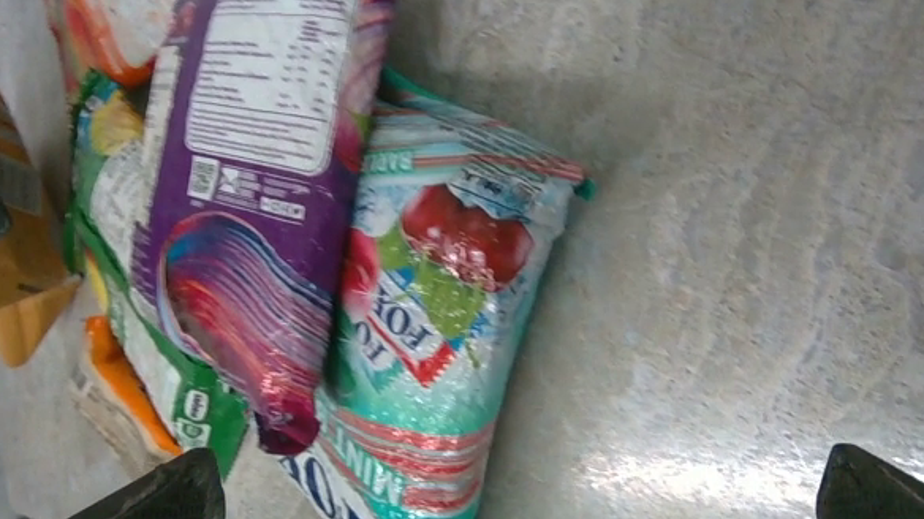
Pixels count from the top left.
### right of the claw: the green packet at x=203, y=412? (yes/no)
No.

### After a 37 cm push forward along its pointing axis, is the end effector still shy of the green packet at x=203, y=412? (yes/no)
No.

